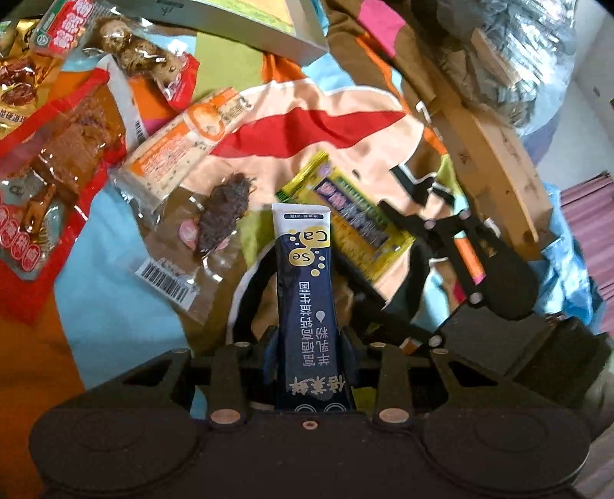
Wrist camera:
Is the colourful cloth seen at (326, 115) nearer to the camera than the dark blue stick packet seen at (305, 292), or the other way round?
The dark blue stick packet.
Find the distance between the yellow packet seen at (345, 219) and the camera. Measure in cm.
Approximately 21.5 cm.
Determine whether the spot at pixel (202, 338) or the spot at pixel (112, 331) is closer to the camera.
The spot at pixel (112, 331).
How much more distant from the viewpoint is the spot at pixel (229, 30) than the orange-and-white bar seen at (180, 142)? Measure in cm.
Approximately 2.9 cm.
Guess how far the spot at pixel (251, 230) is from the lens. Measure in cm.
Approximately 19.7 cm.
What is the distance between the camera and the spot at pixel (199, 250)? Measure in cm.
Approximately 16.3 cm.
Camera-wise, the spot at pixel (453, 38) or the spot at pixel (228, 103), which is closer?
The spot at pixel (228, 103).
